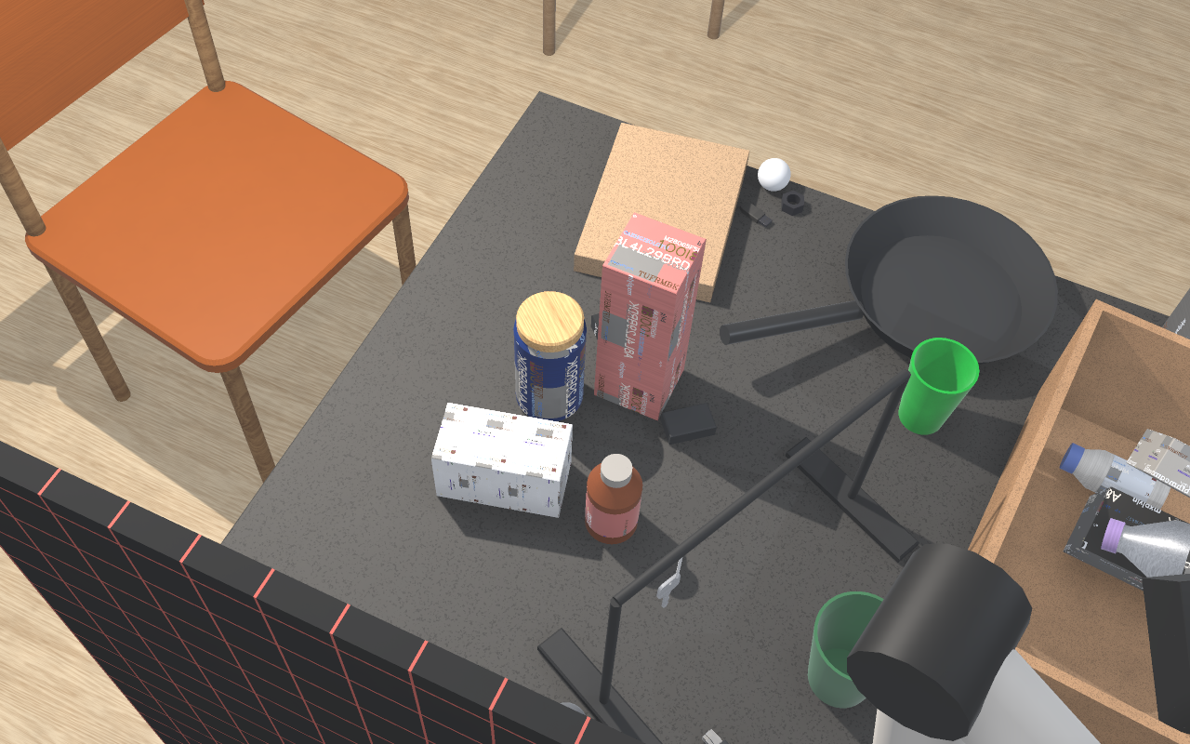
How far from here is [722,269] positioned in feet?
4.750

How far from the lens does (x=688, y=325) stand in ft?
4.194

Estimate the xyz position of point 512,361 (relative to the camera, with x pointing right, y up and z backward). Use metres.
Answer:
(-0.091, 0.012, -1.365)

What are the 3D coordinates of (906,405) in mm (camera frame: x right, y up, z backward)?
(330, -35, -1306)

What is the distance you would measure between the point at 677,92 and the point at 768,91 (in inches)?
7.96

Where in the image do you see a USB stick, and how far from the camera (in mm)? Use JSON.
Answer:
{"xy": [755, 214], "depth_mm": 1486}

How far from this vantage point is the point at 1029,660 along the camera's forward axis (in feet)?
3.326

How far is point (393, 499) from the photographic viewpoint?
1.265m

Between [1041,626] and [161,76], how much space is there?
220.6cm

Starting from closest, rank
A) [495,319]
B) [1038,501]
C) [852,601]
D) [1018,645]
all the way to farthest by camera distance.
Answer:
1. [852,601]
2. [1018,645]
3. [1038,501]
4. [495,319]

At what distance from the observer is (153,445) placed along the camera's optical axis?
7.140 ft

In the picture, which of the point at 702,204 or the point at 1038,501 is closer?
the point at 1038,501

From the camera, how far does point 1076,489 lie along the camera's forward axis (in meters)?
1.297

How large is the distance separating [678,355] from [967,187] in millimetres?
1517

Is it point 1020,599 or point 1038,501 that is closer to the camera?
point 1020,599

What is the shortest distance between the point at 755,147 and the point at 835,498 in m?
1.490

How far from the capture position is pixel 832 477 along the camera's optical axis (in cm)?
128.4

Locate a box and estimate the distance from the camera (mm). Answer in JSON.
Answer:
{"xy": [502, 459], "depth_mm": 1205}

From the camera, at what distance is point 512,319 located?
139.7 centimetres
